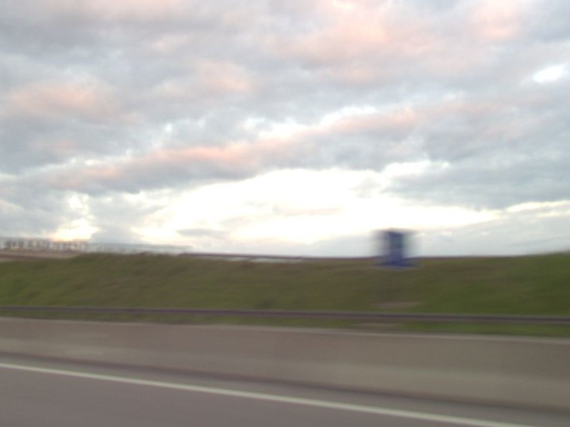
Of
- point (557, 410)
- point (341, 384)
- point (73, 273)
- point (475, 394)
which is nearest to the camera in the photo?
point (557, 410)

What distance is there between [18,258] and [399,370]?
60.5 meters

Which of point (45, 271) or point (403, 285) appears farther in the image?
point (45, 271)

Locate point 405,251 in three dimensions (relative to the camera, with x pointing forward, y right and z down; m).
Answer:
(34.61, 5.74, 1.88)

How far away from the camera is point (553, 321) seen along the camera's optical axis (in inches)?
1019

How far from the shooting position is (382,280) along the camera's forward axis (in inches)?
1462

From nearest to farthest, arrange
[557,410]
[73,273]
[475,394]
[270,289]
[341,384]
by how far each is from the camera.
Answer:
[557,410]
[475,394]
[341,384]
[270,289]
[73,273]

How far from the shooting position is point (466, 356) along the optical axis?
925cm

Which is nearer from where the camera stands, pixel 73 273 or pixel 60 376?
pixel 60 376

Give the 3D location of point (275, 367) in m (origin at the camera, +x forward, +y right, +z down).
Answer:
(10.80, -0.15, 2.36)

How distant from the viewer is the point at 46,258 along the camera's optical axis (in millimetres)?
61151

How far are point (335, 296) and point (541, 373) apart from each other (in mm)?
28745

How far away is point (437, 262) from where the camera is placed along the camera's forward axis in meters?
36.9

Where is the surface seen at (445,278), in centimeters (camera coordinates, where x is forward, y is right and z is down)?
(3549, 786, 319)

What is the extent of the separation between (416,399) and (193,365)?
4064 millimetres

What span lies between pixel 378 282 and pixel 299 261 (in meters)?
14.2

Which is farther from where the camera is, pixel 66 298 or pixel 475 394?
pixel 66 298

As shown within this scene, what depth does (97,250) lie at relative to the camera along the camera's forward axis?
63505 millimetres

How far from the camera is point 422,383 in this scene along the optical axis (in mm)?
9366

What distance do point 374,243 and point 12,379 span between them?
78.5 feet

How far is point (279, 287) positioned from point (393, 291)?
723cm

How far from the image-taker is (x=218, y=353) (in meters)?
11.6

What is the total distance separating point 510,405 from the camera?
28.5 ft
